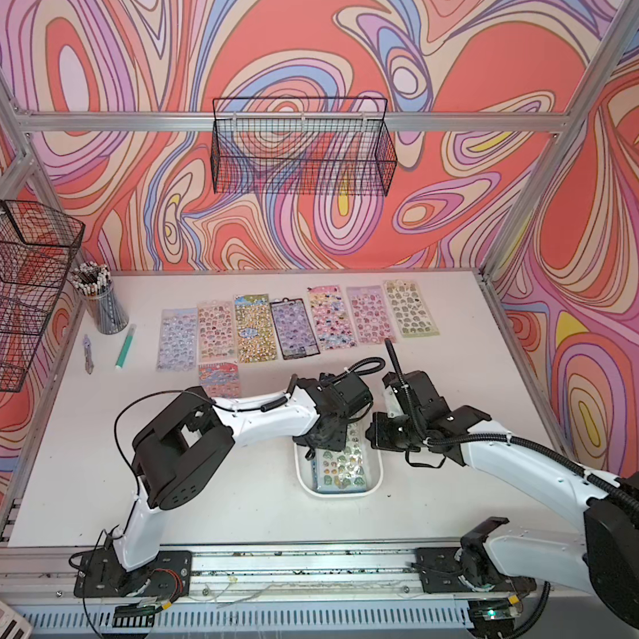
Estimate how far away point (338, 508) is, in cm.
82.3
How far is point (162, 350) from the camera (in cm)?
105.7
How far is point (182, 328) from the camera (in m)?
1.096
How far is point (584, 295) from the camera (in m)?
0.886
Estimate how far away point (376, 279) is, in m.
1.192
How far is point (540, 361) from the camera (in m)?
1.044
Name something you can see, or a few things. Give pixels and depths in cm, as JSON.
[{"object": "blue grey pen", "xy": [86, 343], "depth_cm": 105.7}, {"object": "aluminium base rail", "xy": [583, 590], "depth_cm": 50.0}, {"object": "mesh pen cup with pens", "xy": [90, 280], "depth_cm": 99.4}]
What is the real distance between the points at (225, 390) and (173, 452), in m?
0.477
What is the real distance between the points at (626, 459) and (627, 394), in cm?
12.7
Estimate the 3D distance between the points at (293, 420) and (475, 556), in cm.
37.3
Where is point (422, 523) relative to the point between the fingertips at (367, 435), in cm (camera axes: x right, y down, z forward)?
8.9, 14.8, -7.0
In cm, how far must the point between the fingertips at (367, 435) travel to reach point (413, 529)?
18.8
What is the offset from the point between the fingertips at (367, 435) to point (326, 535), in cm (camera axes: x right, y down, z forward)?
-9.5, 16.8, -7.6
